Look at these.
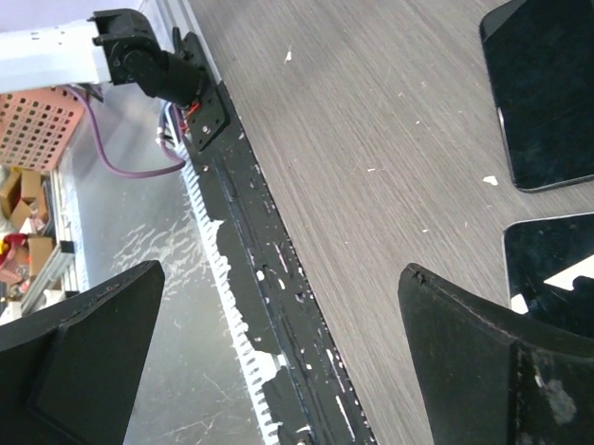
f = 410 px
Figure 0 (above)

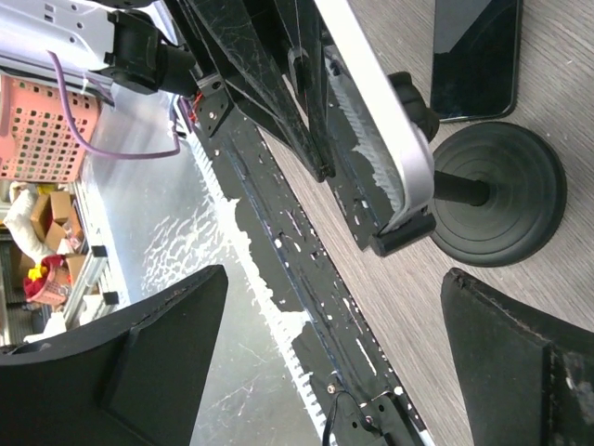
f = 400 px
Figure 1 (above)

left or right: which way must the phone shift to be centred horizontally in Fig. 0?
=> left
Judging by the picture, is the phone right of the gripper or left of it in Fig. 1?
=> right
